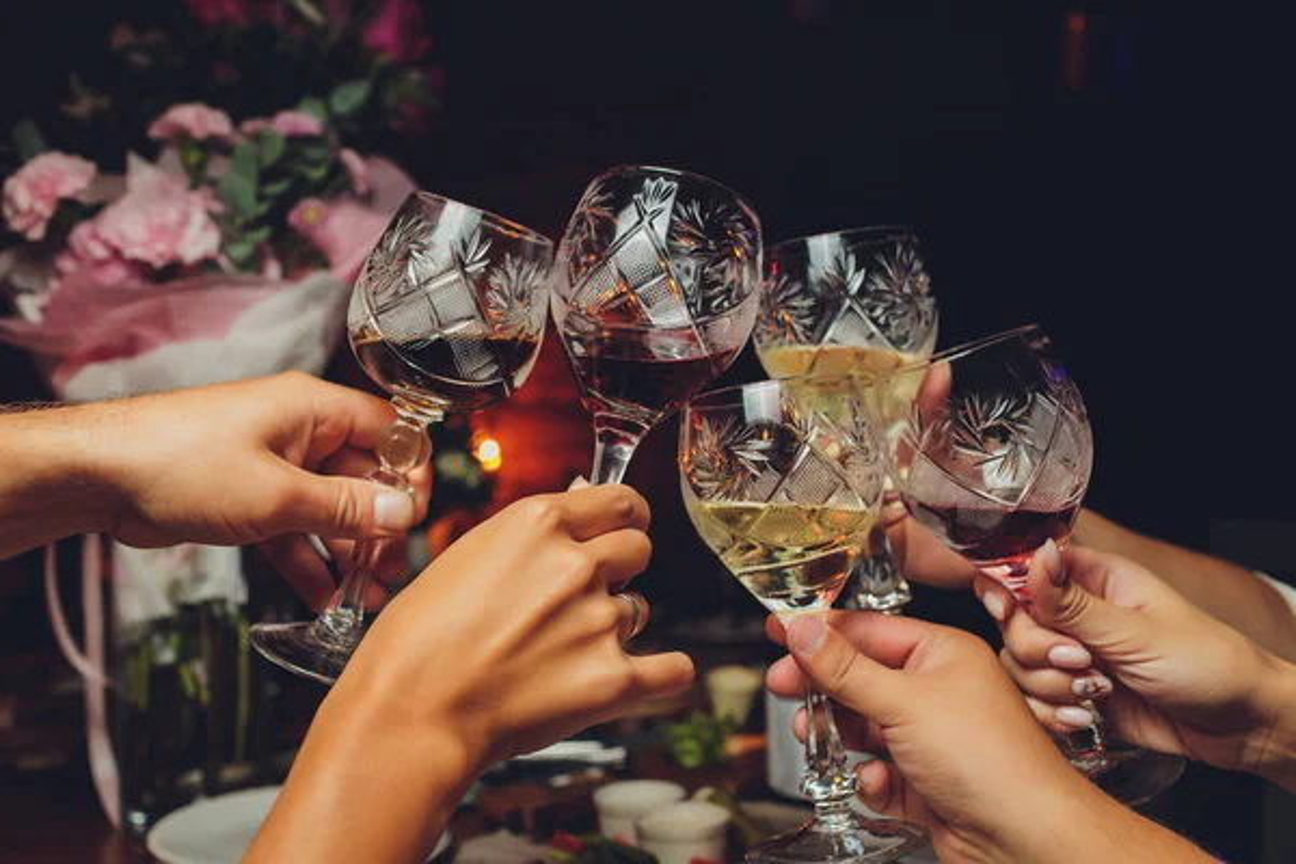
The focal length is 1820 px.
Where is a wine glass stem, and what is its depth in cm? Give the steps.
Position in the image: (368, 554)
Edge pixels: (333, 644), (413, 413)
Apparent span = sqrt((413 - 333)^2 + (644 - 413)^2) = 244 px
True span: about 9.4 cm
Distance from the camera = focal length * true span / apparent span = 1820 * 9.4 / 244 = 70.1 cm
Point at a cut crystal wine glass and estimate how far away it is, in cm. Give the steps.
Position in the image: (428, 370)
Edge pixels: (307, 677), (489, 214)
Apparent span = sqrt((489 - 307)^2 + (677 - 214)^2) = 497 px
True span: about 18.0 cm
Distance from the camera = focal length * true span / apparent span = 1820 * 18.0 / 497 = 65.9 cm
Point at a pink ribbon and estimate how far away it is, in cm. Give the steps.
Position in the image: (89, 666)
Edge pixels: (85, 538), (115, 828)
Apparent span = sqrt((115 - 85)^2 + (828 - 538)^2) = 292 px
True span: about 14.5 cm
Distance from the camera = focal length * true span / apparent span = 1820 * 14.5 / 292 = 90.4 cm
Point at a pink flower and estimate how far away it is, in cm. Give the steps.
Position in the image: (158, 221)
Edge pixels: (113, 204), (219, 243)
Apparent span = sqrt((219 - 113)^2 + (243 - 204)^2) = 113 px
True span: about 5.5 cm
Distance from the camera = focal length * true span / apparent span = 1820 * 5.5 / 113 = 88.6 cm
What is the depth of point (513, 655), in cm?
58.3
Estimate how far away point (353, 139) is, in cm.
97.9
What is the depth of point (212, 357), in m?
0.879
